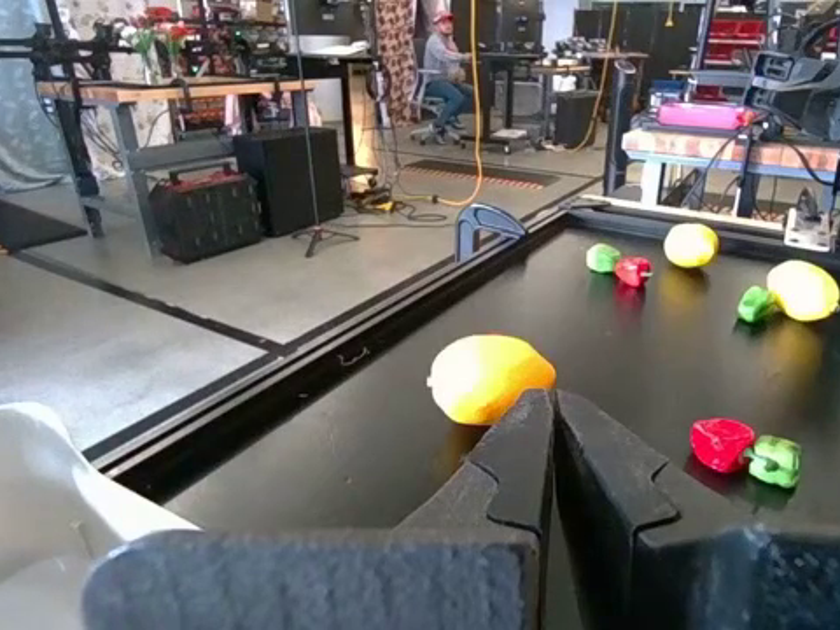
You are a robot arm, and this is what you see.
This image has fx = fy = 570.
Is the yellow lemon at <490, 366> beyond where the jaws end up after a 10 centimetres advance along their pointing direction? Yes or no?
Yes.
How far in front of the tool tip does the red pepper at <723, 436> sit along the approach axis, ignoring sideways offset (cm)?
19.1 centimetres.
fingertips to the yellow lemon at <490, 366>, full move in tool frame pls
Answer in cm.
1.9 centimetres left, then 8.9 centimetres down, then 21.8 centimetres forward.
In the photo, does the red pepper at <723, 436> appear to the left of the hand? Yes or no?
No.
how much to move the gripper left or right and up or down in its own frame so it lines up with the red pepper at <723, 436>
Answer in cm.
11.7 centimetres right, then 12.1 centimetres down.
